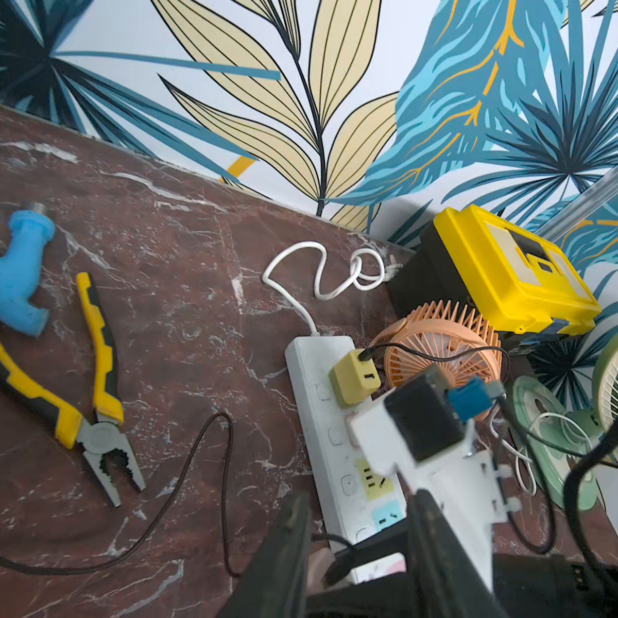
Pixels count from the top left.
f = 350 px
In which direction and by how much should the end effector translate sideways to align with the plug near (353, 374) (mm)? Return JSON. Count right as positive.
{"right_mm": -3}

Quick one: lateral offset from the jaws to the power strip (mm)? Return JSON. Use signs: + is right.
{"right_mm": 6}

how far do the fingers have to go forward to get to the power strip
Report lengths in mm. Return JSON.
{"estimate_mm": 143}

fingertips to the blue tap fitting near (3, 284) under 100mm? Return JSON.
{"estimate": false}

